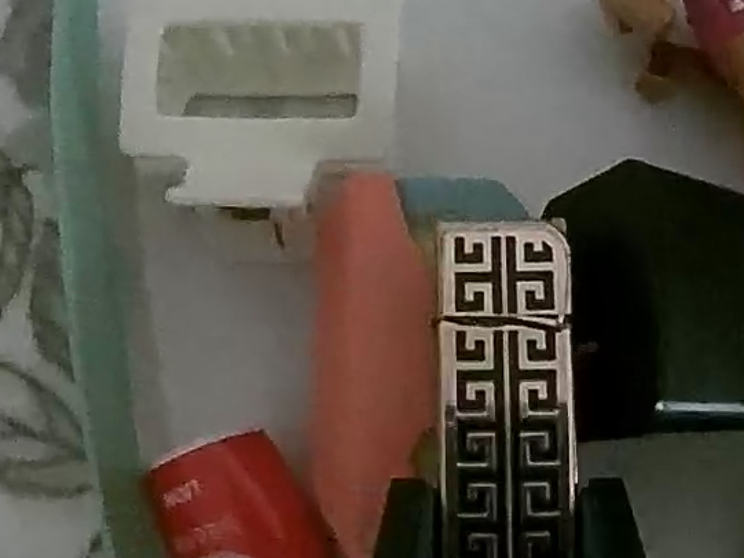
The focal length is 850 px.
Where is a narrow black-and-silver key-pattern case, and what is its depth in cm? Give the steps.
Pixel: (505, 334)
Edge pixels: (441, 487), (577, 485)
Size in pixels = √((577 - 441)² + (487 - 485)²) = 136 px
Physical size ≈ 1.8 cm
Distance = focal length · physical size / size in pixels = 850 · 1.8 / 136 = 11.2 cm
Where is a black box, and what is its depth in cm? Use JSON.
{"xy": [708, 308], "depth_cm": 13.1}
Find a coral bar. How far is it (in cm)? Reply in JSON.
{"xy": [363, 348], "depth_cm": 13.8}
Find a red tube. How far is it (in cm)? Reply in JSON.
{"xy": [233, 540], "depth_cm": 12.9}
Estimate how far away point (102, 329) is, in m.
0.134
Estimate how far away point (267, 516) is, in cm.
13.1
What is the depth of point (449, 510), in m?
0.111
